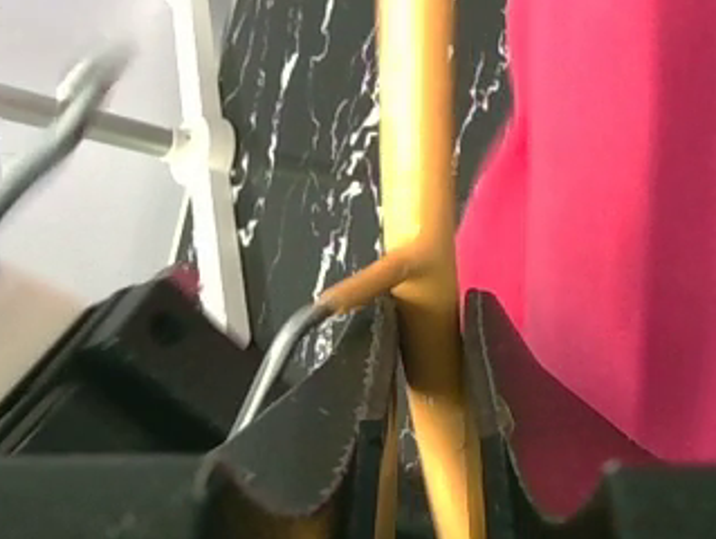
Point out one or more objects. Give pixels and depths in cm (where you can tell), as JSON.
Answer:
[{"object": "trousers", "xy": [681, 55], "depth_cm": 19.4}, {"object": "thin dark wire", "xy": [270, 342]}]

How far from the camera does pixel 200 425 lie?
0.183m

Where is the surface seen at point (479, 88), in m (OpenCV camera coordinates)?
(0.068, -0.101, 0.480)

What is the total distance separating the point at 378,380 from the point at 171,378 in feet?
0.292

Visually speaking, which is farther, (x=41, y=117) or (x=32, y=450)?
(x=41, y=117)

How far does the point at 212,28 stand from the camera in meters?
0.757

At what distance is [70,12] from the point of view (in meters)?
0.743

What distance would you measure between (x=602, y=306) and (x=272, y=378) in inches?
2.93

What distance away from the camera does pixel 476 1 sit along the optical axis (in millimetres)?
490

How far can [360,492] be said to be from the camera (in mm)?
77

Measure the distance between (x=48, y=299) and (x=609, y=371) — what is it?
124mm

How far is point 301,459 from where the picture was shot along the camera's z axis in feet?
0.265

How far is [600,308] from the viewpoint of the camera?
196 mm

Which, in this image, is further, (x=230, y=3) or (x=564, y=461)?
(x=230, y=3)

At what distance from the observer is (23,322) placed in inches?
7.52

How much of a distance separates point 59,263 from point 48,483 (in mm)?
793

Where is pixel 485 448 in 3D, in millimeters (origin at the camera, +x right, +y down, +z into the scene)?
(12, 17, 84)

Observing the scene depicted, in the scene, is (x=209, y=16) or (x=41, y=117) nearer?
(x=41, y=117)
